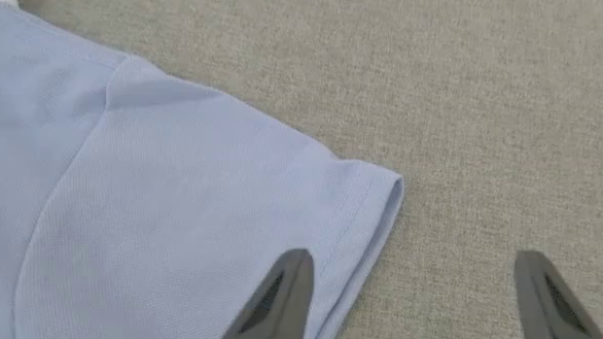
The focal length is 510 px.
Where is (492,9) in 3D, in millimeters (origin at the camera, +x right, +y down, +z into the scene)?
(105, -89, 272)

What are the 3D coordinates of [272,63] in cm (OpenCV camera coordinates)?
(-1.3, -5.0, 25.1)

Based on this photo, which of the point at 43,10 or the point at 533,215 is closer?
the point at 533,215

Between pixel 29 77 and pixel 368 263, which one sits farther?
pixel 29 77

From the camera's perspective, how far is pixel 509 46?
10.14 inches

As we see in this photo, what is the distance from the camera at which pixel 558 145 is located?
0.226 metres

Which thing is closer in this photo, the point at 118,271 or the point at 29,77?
the point at 118,271

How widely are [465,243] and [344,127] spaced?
0.075 metres

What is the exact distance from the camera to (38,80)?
245mm

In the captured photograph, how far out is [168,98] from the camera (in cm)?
23.7

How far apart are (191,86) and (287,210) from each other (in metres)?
0.070

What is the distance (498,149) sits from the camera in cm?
22.4

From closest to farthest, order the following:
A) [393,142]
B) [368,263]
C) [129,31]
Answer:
[368,263] → [393,142] → [129,31]

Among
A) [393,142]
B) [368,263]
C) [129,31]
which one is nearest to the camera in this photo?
[368,263]

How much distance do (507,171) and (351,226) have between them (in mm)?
78

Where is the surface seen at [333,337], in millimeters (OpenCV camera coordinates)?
(12, 63, 188)

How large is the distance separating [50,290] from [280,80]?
0.124 m

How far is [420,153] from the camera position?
0.736 feet

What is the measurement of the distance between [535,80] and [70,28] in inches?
8.84

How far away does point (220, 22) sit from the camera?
26.5 cm

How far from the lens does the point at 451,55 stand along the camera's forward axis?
25.3 centimetres

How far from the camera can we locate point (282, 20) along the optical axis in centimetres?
26.6

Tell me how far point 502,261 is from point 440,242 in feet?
0.090
